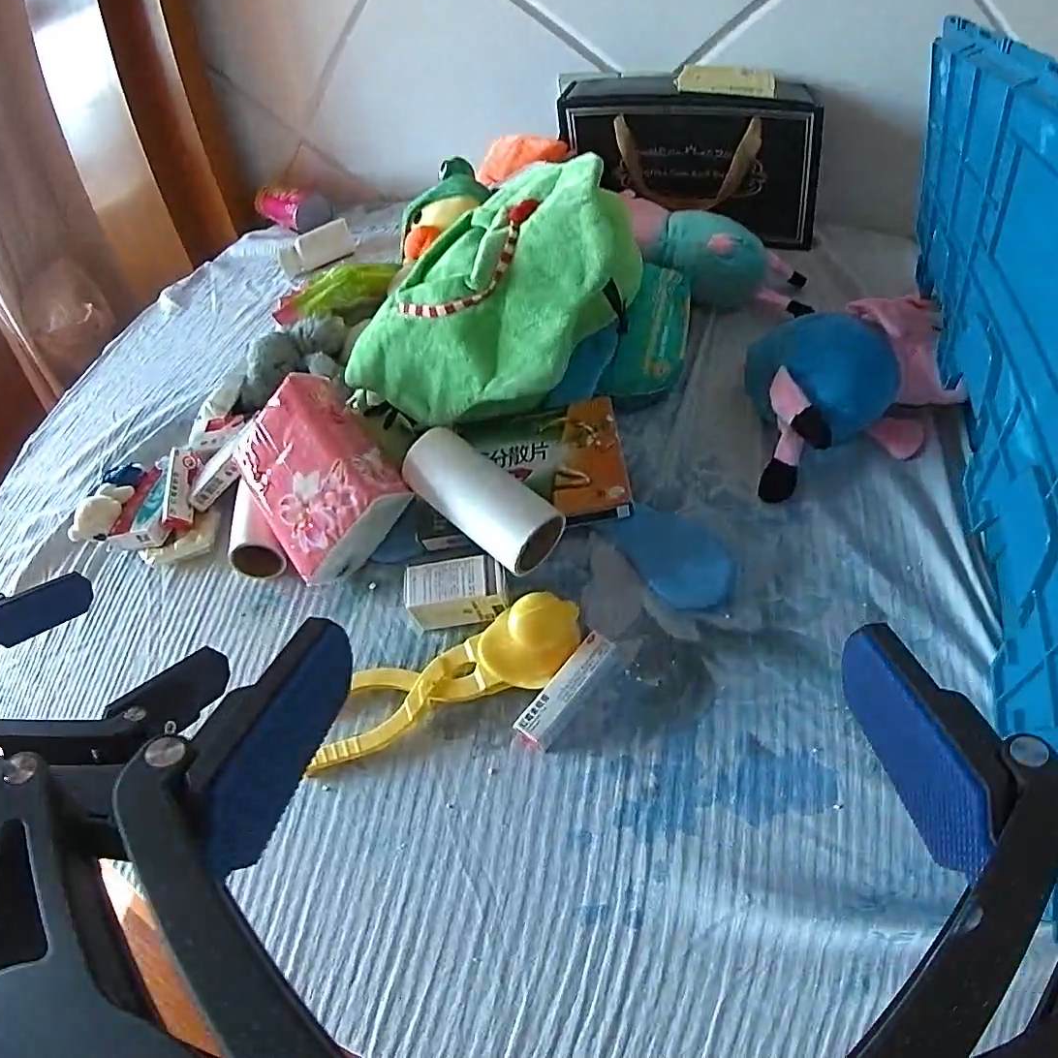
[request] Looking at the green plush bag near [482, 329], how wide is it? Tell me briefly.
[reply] Approximately 197 millimetres.
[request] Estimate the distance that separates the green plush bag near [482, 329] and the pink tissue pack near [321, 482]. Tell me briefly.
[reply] Around 143 millimetres, point to point.
